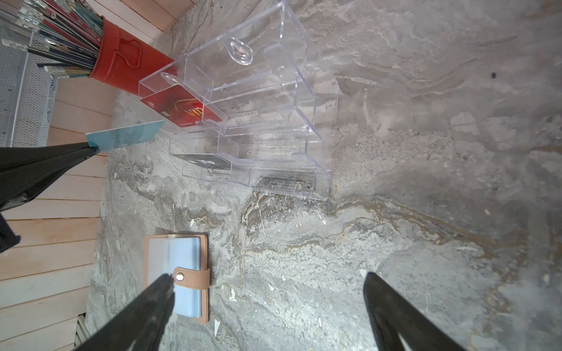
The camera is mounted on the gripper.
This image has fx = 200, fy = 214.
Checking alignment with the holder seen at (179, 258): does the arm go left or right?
Left
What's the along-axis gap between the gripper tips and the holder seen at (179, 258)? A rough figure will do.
6 inches
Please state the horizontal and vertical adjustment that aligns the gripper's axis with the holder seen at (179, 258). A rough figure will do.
Left: 5 inches, down: 6 inches
